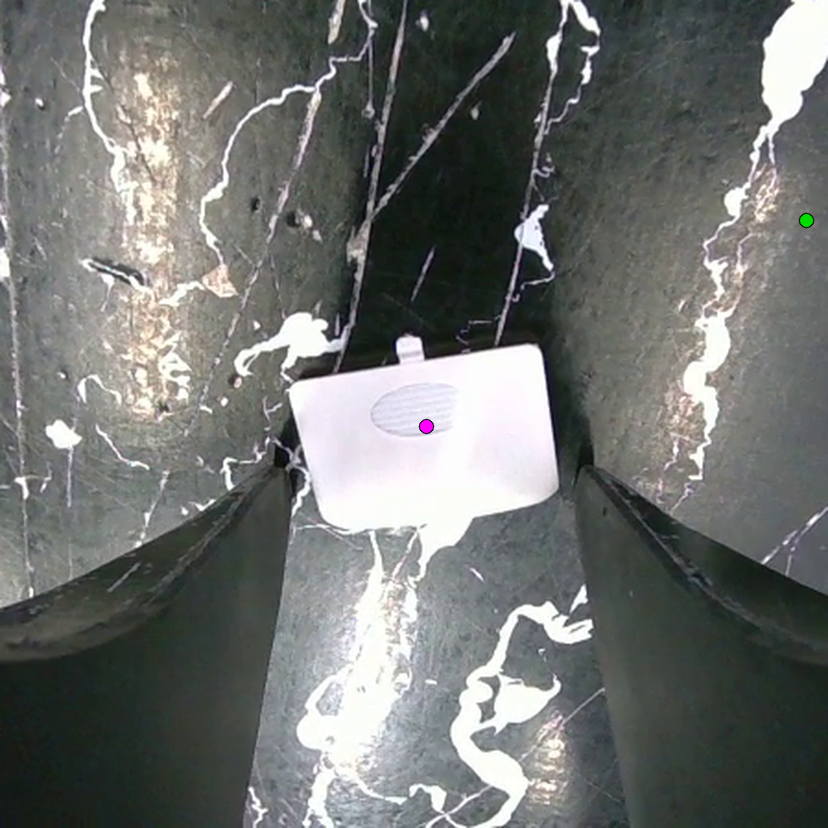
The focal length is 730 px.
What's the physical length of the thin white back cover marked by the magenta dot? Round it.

0.05 meters

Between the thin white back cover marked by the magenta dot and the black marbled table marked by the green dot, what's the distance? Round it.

0.08 meters

